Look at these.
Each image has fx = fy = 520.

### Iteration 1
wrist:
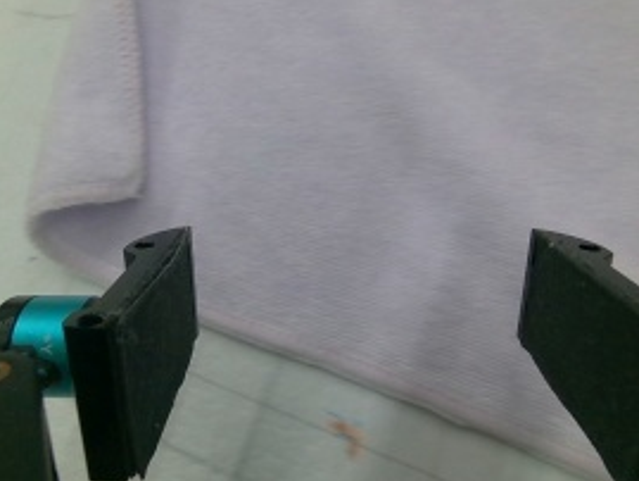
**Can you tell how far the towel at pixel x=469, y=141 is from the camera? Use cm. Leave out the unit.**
15.4

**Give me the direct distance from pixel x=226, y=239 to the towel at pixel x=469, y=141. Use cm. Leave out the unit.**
7.8

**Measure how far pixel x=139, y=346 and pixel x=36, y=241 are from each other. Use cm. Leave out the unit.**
11.0

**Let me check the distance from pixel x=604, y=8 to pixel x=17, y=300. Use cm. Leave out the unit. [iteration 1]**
17.8


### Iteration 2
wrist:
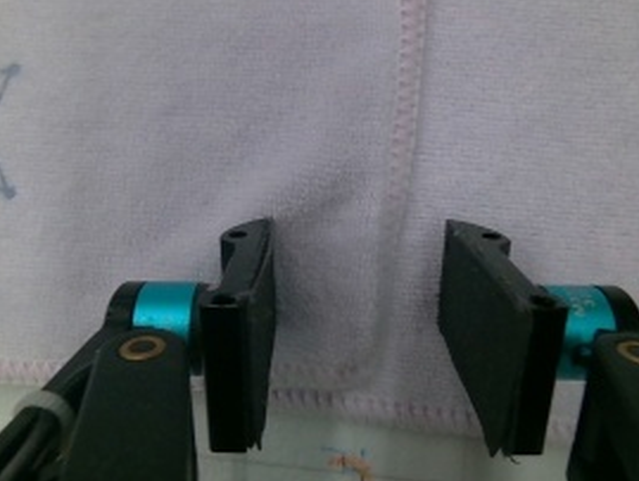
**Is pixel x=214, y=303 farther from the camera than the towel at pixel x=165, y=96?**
Nope.

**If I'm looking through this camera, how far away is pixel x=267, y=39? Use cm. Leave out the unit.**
11.1

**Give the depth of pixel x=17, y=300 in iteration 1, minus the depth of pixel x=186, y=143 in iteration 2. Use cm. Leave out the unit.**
-2.9

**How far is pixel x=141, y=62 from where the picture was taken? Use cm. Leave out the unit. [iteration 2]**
11.3


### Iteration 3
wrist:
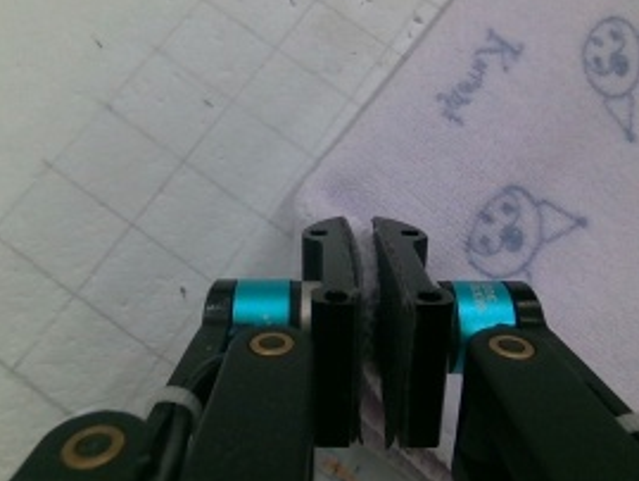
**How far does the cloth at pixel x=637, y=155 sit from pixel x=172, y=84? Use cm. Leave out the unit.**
11.8

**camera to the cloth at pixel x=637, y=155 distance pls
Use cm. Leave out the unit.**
13.0

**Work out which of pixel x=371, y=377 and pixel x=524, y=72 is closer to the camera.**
pixel x=371, y=377

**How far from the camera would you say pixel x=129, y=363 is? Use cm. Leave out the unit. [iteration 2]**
6.4

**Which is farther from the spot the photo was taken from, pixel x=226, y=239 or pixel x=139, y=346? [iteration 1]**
pixel x=226, y=239

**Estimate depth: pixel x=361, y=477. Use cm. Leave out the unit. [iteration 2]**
11.2

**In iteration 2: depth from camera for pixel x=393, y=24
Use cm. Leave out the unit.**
10.9

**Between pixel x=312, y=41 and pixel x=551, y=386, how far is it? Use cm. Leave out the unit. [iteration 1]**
12.6

